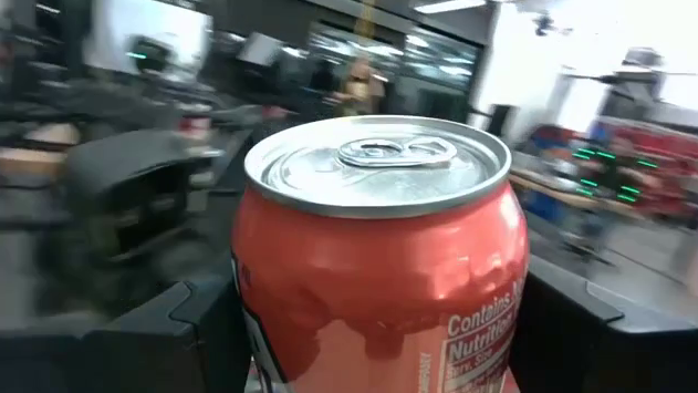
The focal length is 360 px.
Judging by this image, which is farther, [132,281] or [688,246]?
[688,246]

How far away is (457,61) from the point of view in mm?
4419

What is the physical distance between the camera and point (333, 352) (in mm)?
60

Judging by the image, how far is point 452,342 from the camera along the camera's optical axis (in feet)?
0.200

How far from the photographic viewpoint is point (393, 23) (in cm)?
434.3

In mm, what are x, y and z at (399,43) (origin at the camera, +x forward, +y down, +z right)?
(4395, -1874, 625)

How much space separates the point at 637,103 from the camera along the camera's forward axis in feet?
14.228

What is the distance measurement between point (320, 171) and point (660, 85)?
5.782 metres

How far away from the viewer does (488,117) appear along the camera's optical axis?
13.331 ft

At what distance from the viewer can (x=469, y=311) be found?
0.060 m

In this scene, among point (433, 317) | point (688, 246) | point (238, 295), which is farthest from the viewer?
point (688, 246)

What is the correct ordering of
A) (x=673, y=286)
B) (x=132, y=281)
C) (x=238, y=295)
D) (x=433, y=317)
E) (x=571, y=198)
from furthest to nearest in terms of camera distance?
(x=673, y=286)
(x=571, y=198)
(x=132, y=281)
(x=238, y=295)
(x=433, y=317)

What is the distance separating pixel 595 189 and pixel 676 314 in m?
1.247

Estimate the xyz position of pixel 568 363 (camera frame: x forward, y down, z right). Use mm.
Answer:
(69, 32, 43)

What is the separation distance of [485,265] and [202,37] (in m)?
3.899

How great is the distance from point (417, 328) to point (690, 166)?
6.154 meters

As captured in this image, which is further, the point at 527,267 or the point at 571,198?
the point at 571,198

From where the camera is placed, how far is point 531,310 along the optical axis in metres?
0.079

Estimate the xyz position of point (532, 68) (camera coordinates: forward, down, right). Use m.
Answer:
(4.288, -1.542, 2.208)

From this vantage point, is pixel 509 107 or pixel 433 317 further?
pixel 509 107

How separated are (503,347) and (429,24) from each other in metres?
4.857

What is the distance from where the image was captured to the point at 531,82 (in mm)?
4322

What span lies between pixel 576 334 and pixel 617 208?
11.999 ft
